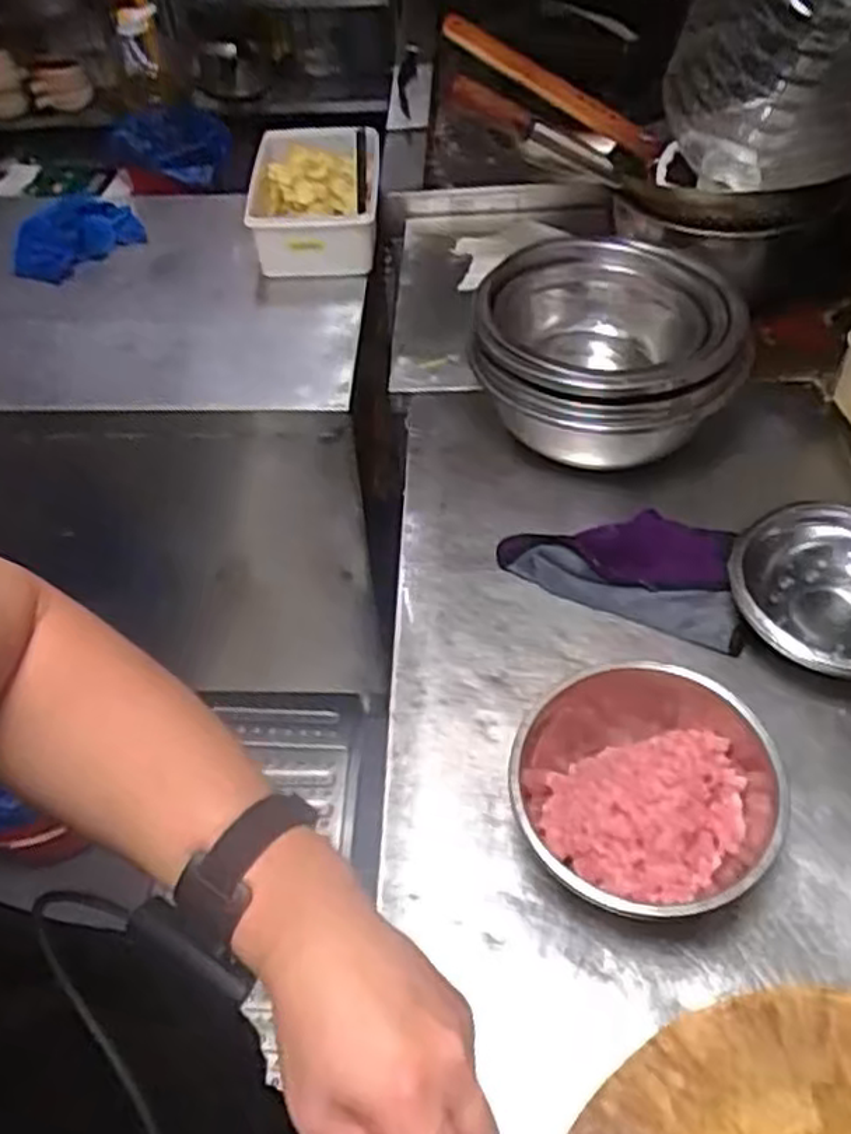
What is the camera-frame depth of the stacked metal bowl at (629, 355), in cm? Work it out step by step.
Edge pixels: (469, 353), (754, 353)
Physical size parallel to the image plane: about 29.2 cm
Size in pixels = 754 - 469 = 285 px
Focal length: about 890 px
Distance from the camera = focal length * physical size / size in pixels = 890 * 29.2 / 285 = 91.2 cm
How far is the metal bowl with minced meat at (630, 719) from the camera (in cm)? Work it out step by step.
Edge pixels: (509, 794), (788, 794)
Physical size parallel to the image plane: about 20.9 cm
Size in pixels = 788 - 509 = 279 px
Distance from the camera = focal length * physical size / size in pixels = 890 * 20.9 / 279 = 66.7 cm
